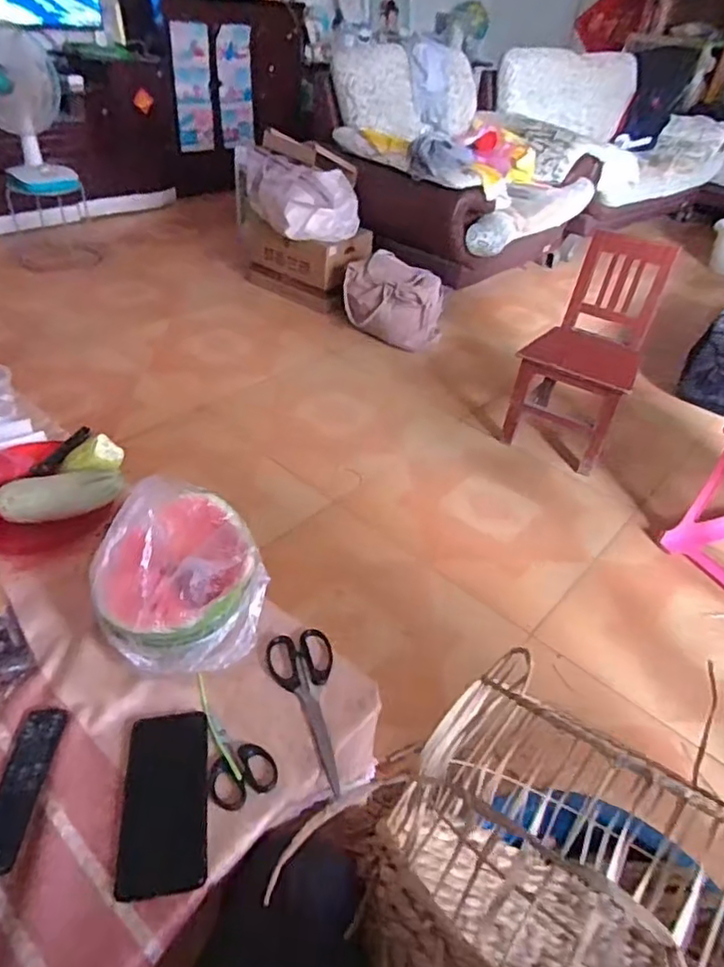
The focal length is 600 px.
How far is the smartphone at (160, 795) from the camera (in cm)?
57.2
